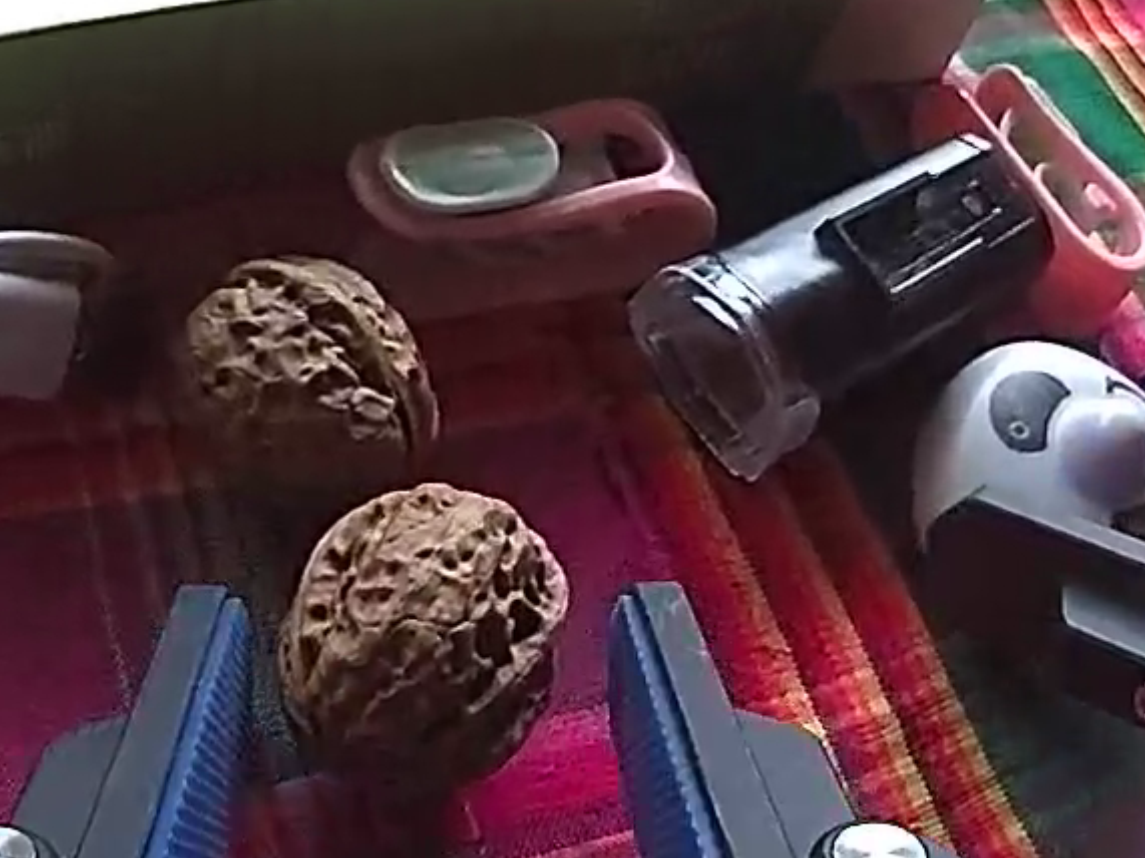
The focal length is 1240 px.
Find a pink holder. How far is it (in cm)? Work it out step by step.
Position in the image: (620, 215)
Opposite edges: (366, 236), (699, 183)
Size in the image = √((699 - 366)² + (236 - 183)²) = 337 px
True size ≈ 4.4 cm
Depth = focal length × true size / size in the image = 1240 × 4.4 / 337 = 16.2 cm
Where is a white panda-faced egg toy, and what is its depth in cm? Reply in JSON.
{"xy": [1043, 423], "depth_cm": 14.6}
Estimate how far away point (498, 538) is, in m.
0.120
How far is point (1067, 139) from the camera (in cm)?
18.6
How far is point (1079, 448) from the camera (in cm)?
14.0
